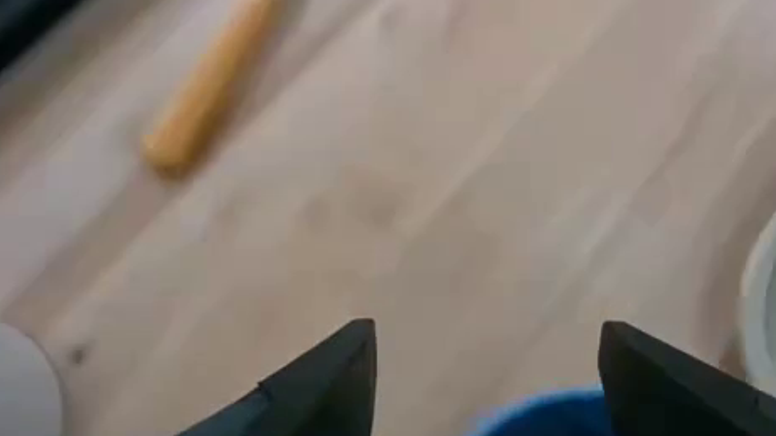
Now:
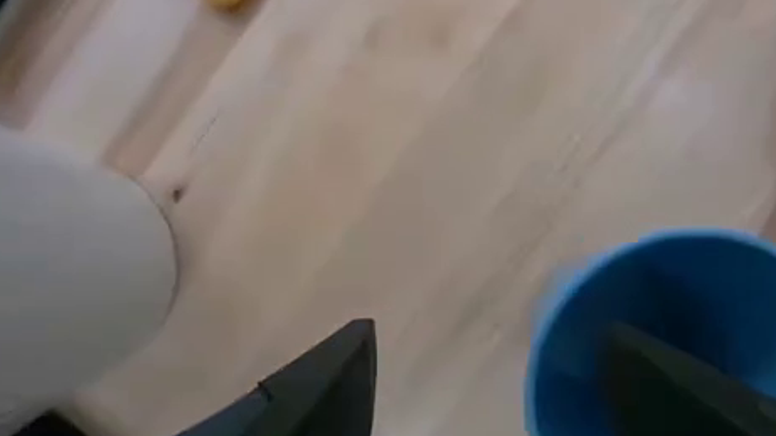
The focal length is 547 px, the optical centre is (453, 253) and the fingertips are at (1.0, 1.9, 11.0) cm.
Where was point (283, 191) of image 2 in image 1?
[199, 356]
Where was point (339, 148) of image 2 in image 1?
[267, 315]
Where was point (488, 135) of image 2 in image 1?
[427, 312]
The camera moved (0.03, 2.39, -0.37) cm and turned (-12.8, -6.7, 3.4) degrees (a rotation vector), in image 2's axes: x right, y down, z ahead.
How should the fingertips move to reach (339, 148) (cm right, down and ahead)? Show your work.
In image 1: (267, 315)
Lens distortion: small
Corrected for the turn = (267, 315) rotated by (12.8, 6.7, -3.4) degrees = (337, 201)
Shift in y = 201 - 148 = 53 px
Pixels from centre = 201 - 253 = -52 px
Depth = (focal length * move down - pixels from centre * move ahead) / shift = (547 * 2.39 - (-52) * (-0.37)) / 53 = (1307.33 - 19.24) / 53 = 1288.09 / 53 = 24.3 cm
Right of the camera = (x - centre x) * depth / focal length = (339 - 453) * 24.3 / 547 = -5.1 cm
Down from the camera = (y - centre y) * depth / focal length = (148 - 253) * 24.3 / 547 = -4.7 cm
From the fingertips = (right, down, depth) - fingertips = (-5.1, -4.7, 24.3) - (1.0, 1.9, 11.0) = (-6.1, -6.6, 13.3) cm
Between the fingers? no
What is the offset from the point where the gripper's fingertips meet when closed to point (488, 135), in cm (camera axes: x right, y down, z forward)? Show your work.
In image 1: (427, 312)
Lens distortion: small
Corrected for the turn = (427, 312) rotated by (12.8, 6.7, -3.4) degrees = (491, 189)
Shift in y = 189 - 135 = 54 px
Pixels from centre = 189 - 253 = -64 px
Depth = (focal length * move down - pixels from centre * move ahead) / shift = (547 * 2.39 - (-64) * (-0.37)) / 54 = (1307.33 - 23.68) / 54 = 1283.65 / 54 = 23.8 cm
Right of the camera = (x - centre x) * depth / focal length = (488 - 453) * 23.8 / 547 = 1.5 cm
Down from the camera = (y - centre y) * depth / focal length = (135 - 253) * 23.8 / 547 = -5.1 cm
From the fingertips = (right, down, depth) - fingertips = (1.5, -5.1, 23.8) - (1.0, 1.9, 11.0) = (0.5, -7.0, 12.8) cm
Between the fingers? no
